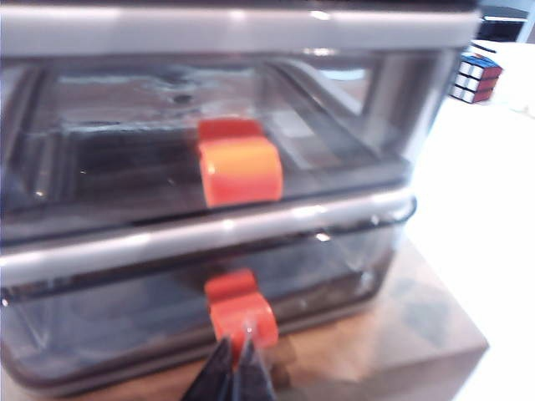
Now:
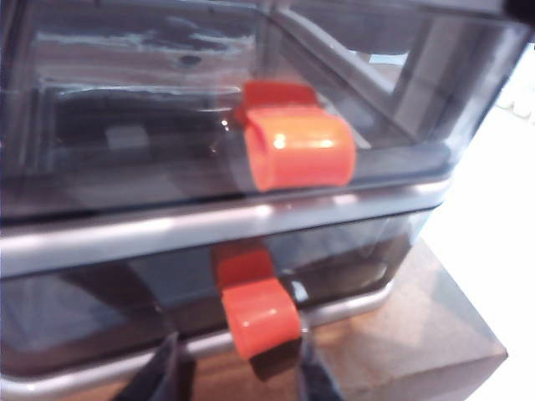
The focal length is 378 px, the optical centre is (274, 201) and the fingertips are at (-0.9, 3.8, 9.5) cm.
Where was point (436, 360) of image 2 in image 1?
[419, 354]
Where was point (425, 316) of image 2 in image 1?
[412, 317]
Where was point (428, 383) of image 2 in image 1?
[414, 377]
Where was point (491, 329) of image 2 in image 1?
[475, 323]
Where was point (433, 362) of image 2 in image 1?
[416, 356]
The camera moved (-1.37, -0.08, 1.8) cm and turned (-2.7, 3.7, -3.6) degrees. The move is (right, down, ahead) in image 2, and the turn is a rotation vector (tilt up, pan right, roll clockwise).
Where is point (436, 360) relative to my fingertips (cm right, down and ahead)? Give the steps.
Same point in image 1: (419, 354)
Lens distortion: small
Corrected for the turn = (419, 354) rotated by (2.7, -3.7, 3.6) degrees = (380, 338)
Disparity in x = 380 − 436 = -56 px
Pixels from centre = 380 − 274 = 106 px
Depth = (focal length × move right − pixels from centre × move ahead) / disparity = (378 × (-1.37) − 106 × 1.8) / (-56) = (-517.86 − 190.8) / (-56) = -708.66 / (-56) = 12.7 cm
Right of the camera = (x − centre x) × depth / focal length = (436 − 274) × 12.7 / 378 = 5.4 cm
Down from the camera = (y − centre y) × depth / focal length = (360 − 201) × 12.7 / 378 = 5.3 cm
Offset = (right, down, depth) − fingertips = (5.4, 5.3, 12.7) − (-0.9, 3.8, 9.5) = (6.3, 1.5, 3.2) cm
Between the fingers? no
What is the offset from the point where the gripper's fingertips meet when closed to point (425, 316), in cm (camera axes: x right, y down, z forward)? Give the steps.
Same point in image 1: (412, 317)
Lens distortion: small
Corrected for the turn = (412, 317) rotated by (2.7, -3.7, 3.6) degrees = (377, 303)
Disparity in x = 377 − 425 = -48 px
Pixels from centre = 377 − 274 = 103 px
Depth = (focal length × move right − pixels from centre × move ahead) / disparity = (378 × (-1.37) − 103 × 1.8) / (-48) = (-517.86 − 185.4) / (-48) = -703.26 / (-48) = 14.7 cm
Right of the camera = (x − centre x) × depth / focal length = (425 − 274) × 14.7 / 378 = 5.9 cm
Down from the camera = (y − centre y) × depth / focal length = (316 − 201) × 14.7 / 378 = 4.5 cm
Offset = (right, down, depth) − fingertips = (5.9, 4.5, 14.7) − (-0.9, 3.8, 9.5) = (6.8, 0.7, 5.2) cm
Between the fingers? no
